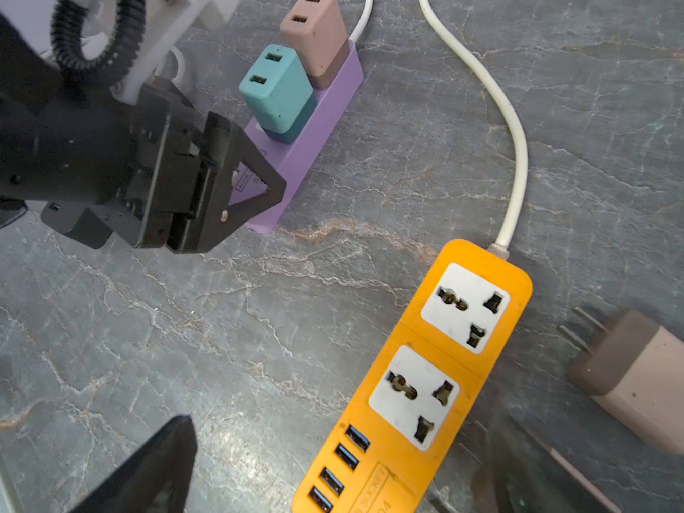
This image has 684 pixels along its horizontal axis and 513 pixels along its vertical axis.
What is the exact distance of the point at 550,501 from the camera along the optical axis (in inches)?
2.80

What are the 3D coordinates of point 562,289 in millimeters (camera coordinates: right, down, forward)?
(127, 17, 198)

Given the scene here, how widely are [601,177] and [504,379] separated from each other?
13.3cm

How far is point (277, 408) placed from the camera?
21.8 cm

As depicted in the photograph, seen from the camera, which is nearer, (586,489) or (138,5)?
(586,489)

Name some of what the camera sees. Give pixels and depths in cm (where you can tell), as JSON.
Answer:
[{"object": "orange power strip", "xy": [422, 385], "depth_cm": 17.3}, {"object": "white cable", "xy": [510, 121]}, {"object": "beige plug", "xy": [654, 385], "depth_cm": 15.3}]

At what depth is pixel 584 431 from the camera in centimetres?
17.6

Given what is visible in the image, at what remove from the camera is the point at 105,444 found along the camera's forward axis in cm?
24.1

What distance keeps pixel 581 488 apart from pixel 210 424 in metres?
0.213

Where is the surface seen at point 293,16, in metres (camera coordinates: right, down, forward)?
(-0.033, -0.151, 0.223)

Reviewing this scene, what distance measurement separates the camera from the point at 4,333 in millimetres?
303

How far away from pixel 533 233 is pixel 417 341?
101mm

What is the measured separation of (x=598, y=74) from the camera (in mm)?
235

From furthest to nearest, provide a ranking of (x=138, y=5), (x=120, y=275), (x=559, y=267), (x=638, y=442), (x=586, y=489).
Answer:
(x=120, y=275) → (x=559, y=267) → (x=638, y=442) → (x=138, y=5) → (x=586, y=489)

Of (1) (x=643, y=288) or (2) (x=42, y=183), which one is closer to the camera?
(2) (x=42, y=183)

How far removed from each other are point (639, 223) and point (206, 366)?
0.933 feet

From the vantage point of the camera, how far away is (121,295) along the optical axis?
0.922 feet

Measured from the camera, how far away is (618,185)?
20.9 centimetres
